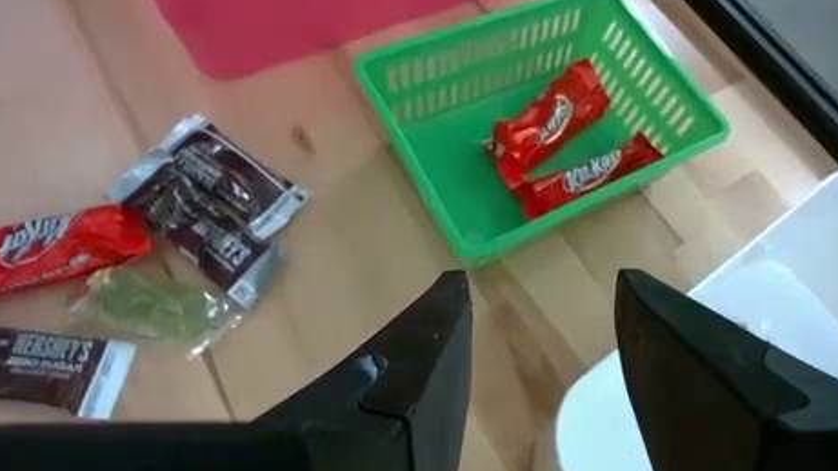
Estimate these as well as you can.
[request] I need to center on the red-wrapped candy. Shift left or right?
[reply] left
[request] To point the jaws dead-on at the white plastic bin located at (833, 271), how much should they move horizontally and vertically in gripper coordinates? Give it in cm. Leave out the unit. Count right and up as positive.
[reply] [15.5, -8.2]
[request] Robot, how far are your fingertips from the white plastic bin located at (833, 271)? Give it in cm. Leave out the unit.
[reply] 24.4
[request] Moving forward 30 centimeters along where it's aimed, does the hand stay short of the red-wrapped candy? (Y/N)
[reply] N
